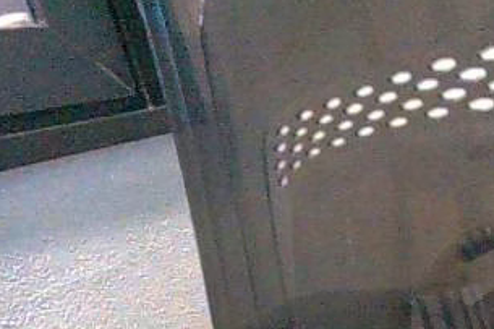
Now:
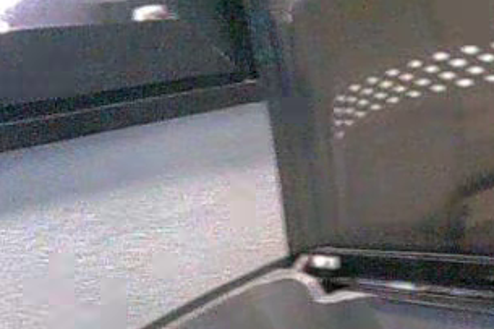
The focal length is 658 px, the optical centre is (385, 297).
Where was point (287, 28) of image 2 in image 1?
[198, 33]
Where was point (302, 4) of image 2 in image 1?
out of view
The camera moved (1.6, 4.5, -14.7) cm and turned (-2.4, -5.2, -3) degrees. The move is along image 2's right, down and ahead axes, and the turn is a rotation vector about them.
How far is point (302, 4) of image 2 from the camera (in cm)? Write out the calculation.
Match in image 1: out of view, so can't triangulate
Depth by eye ≈ 48.6 cm
